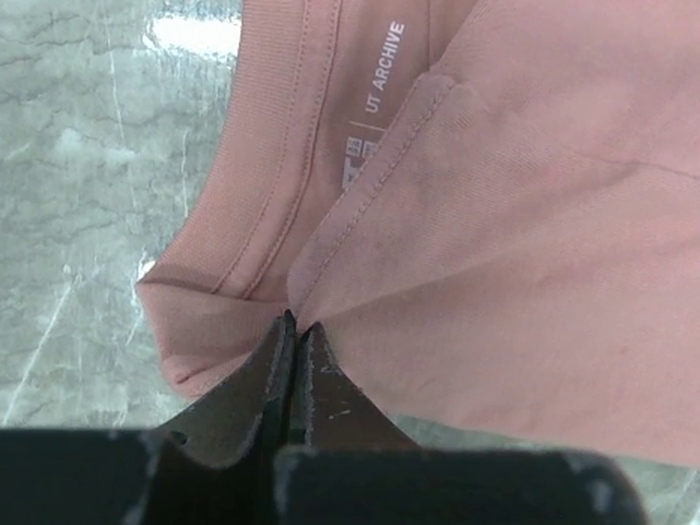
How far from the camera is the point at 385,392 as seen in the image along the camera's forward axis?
0.188 metres

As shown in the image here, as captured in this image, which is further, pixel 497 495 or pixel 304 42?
pixel 304 42

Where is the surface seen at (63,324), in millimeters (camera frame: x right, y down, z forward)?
(-92, 20, 185)

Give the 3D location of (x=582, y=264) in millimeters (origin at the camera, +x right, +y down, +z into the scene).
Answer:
(70, 1, 181)

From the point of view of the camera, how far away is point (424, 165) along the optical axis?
0.168 metres

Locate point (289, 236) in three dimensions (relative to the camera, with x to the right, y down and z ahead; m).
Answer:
(-0.018, -0.008, 0.176)

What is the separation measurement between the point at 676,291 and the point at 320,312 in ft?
0.367

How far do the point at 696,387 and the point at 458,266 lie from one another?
9.4 cm

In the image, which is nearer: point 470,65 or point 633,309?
point 470,65

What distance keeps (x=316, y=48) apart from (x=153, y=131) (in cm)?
5.3

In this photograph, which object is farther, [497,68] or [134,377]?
[134,377]

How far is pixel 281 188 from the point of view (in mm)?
172

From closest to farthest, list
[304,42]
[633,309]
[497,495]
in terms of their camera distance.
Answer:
[497,495]
[304,42]
[633,309]

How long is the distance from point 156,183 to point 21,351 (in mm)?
74

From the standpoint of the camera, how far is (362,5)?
161 millimetres

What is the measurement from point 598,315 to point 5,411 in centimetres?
19.7

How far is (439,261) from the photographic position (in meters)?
0.175

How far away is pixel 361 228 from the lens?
0.169m

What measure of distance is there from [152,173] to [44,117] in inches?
1.36

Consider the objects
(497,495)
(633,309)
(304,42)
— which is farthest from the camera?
(633,309)

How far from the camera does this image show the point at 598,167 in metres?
0.172

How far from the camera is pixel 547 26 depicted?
0.161 metres

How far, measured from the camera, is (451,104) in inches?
6.50
